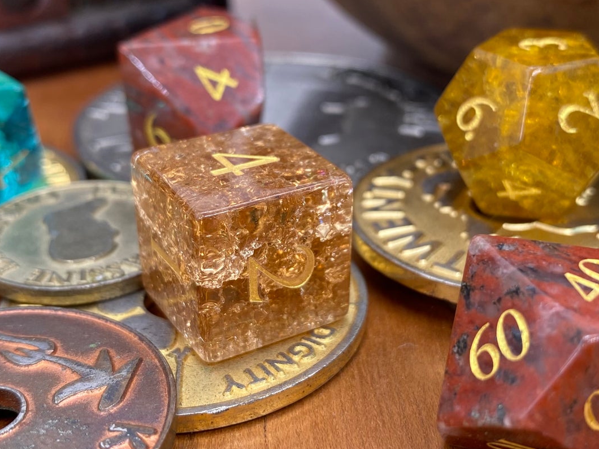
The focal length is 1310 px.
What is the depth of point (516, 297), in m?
0.099
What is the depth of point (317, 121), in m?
0.152
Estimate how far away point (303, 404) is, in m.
0.110
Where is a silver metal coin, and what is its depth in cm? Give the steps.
Position in the image: (303, 109)
Endpoints: (75, 131), (435, 101)
Apparent size = sqrt((435 - 75)**2 + (131 - 101)**2) = 361 px
Physical size ~ 4.3 cm
Distance from the camera = focal length * physical size / apparent size = 1310 * 4.3 / 361 = 15.6 cm
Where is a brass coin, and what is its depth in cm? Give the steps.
Position in the image: (248, 369)
Endpoints: (0, 304), (356, 349)
Apparent size = sqrt((356 - 0)**2 + (349 - 304)**2) = 359 px
Physical size ~ 3.0 cm
Distance from the camera = focal length * physical size / apparent size = 1310 * 3.0 / 359 = 10.9 cm
